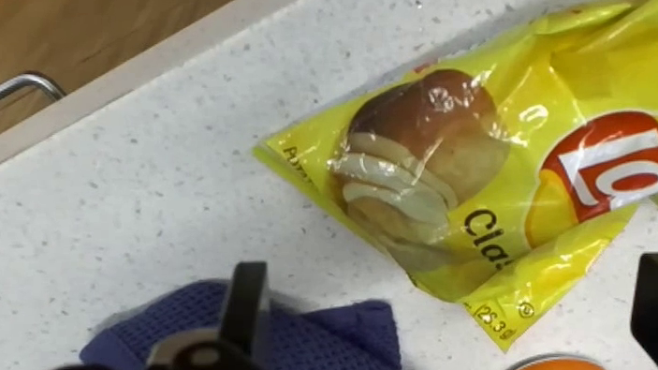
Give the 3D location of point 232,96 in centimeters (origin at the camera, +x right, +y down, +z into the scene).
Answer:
(-3.2, -2.9, 23.0)

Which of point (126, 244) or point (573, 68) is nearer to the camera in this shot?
point (573, 68)

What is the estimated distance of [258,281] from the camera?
0.14 meters

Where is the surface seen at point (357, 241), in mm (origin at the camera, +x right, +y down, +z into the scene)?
(11, 22, 268)

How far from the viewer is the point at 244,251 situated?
27.1 cm

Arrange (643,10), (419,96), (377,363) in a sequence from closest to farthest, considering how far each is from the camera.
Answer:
(643,10) < (419,96) < (377,363)

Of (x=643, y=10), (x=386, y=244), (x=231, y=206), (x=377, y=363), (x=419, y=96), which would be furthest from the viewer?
(x=377, y=363)

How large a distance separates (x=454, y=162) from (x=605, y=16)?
2.16 inches

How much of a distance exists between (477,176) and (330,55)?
0.06 meters

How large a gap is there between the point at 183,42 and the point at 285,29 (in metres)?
0.05

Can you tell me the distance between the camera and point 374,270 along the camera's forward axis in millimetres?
278

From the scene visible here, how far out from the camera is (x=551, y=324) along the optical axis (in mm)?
297

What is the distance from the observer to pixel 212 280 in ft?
0.92

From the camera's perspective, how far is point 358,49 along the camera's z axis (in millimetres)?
220

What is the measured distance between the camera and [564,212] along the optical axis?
193 mm

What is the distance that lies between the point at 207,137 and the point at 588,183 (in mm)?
126

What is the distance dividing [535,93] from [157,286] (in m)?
0.17

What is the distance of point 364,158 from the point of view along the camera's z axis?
21.3cm

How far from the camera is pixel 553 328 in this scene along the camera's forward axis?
298 millimetres

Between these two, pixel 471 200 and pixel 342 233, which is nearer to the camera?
pixel 471 200

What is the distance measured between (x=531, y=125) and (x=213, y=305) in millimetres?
143

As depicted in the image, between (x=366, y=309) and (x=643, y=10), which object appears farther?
(x=366, y=309)

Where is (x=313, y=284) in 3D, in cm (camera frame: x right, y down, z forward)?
(-0.7, 4.1, 28.2)
